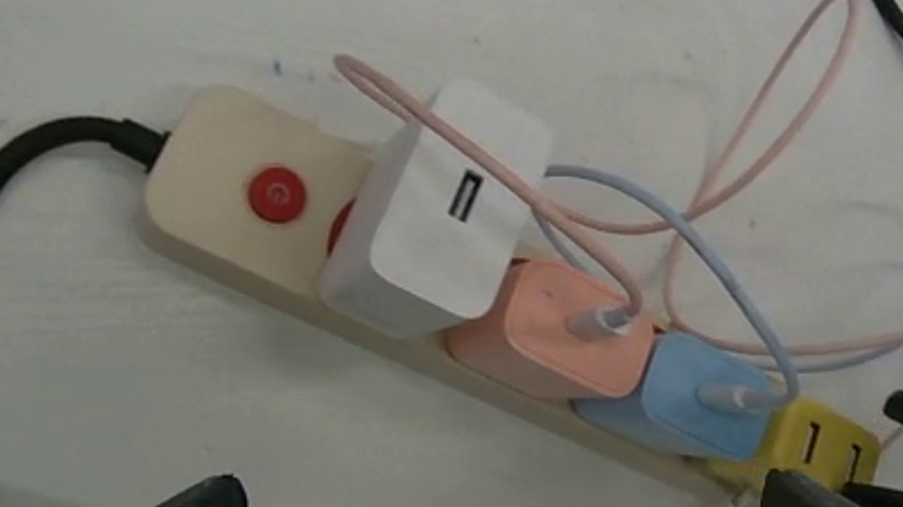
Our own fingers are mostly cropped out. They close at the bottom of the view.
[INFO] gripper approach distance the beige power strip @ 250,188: 11 cm
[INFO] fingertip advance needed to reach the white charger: 7 cm
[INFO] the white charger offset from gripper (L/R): Left: 2 cm
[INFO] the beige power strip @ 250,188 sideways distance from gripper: Left: 7 cm
